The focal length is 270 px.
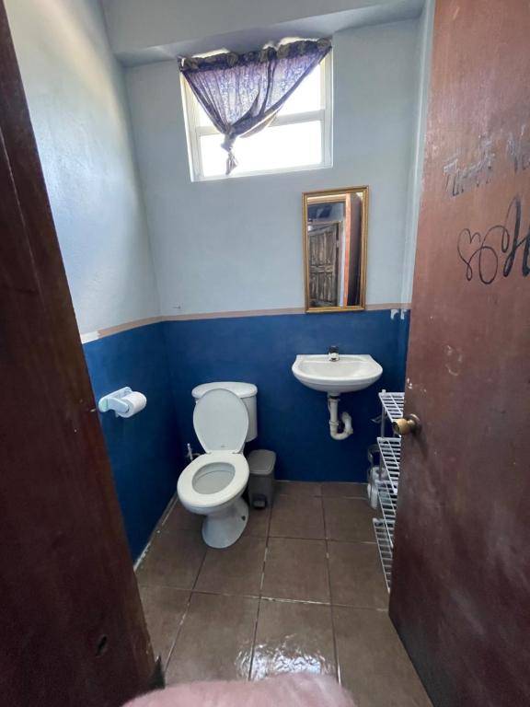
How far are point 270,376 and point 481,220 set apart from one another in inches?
54.1

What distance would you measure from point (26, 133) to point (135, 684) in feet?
4.04

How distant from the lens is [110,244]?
1.34 m

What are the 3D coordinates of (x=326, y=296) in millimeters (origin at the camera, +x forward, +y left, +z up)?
(1636, -367, 339)

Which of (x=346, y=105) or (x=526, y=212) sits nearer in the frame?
(x=526, y=212)

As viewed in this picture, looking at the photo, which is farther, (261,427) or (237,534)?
(261,427)

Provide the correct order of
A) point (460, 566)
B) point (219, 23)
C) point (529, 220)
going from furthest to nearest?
point (219, 23)
point (460, 566)
point (529, 220)

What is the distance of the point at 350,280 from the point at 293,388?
29.5 inches

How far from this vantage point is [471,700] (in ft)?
2.31

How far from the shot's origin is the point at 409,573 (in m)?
0.95

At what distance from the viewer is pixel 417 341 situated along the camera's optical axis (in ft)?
2.70

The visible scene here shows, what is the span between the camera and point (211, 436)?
1.74 meters

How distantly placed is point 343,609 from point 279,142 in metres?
2.38

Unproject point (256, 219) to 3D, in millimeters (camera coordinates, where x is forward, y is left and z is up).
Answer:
(1584, 51, 777)

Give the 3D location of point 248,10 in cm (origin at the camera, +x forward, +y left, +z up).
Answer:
(127, 7, 159)

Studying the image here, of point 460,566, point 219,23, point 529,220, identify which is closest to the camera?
point 529,220

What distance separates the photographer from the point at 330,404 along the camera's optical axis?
1629 mm

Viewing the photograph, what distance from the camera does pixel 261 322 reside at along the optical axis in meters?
1.72

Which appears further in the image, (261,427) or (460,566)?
(261,427)

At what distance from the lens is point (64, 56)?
110 centimetres

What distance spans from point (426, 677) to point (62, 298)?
5.14 feet

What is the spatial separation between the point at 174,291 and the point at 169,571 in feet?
5.12

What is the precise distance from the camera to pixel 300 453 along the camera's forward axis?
1907 mm
